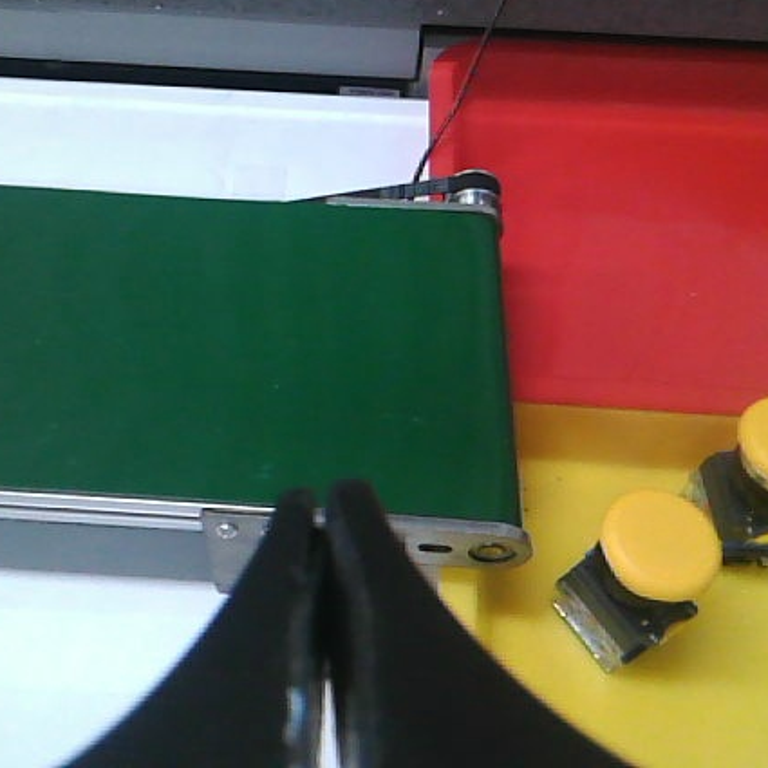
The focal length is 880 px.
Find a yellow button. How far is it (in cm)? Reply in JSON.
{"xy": [660, 543], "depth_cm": 29.3}
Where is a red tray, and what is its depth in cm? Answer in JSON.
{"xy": [702, 239], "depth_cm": 48.2}
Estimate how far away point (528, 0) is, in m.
0.49
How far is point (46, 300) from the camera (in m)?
0.37
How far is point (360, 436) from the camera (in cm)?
32.8
